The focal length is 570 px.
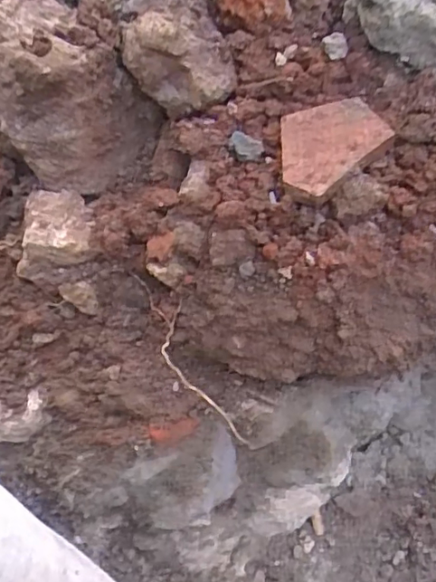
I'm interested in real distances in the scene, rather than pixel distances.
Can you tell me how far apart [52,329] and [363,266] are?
6.38 inches

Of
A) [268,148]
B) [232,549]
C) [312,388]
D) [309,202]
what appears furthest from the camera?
[232,549]

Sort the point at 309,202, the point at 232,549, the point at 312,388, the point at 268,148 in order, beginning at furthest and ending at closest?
the point at 232,549 → the point at 312,388 → the point at 268,148 → the point at 309,202

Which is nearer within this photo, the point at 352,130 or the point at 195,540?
the point at 352,130

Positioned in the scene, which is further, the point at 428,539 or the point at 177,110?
the point at 428,539

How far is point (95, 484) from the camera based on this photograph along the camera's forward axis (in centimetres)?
29.8

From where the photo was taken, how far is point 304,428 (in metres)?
0.322

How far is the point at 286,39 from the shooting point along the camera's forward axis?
29.9cm

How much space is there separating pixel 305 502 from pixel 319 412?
6.2 cm

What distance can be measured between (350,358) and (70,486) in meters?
0.162

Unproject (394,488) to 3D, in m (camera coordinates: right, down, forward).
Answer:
(0.119, 0.132, 0.375)

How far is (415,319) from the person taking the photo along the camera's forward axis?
0.269 m

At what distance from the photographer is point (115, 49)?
0.290 m

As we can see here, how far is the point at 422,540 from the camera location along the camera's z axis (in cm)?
37.6

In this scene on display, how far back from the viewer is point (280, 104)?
0.942 feet

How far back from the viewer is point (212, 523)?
339 millimetres

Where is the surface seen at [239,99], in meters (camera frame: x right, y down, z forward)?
(0.011, -0.095, 0.289)

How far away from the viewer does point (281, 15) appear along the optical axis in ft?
0.968

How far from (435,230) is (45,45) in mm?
193

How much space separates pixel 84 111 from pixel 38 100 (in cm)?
2.2

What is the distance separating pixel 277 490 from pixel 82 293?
0.533 ft

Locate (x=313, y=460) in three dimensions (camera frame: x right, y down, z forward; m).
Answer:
(0.055, 0.098, 0.323)

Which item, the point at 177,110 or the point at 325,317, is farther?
the point at 177,110
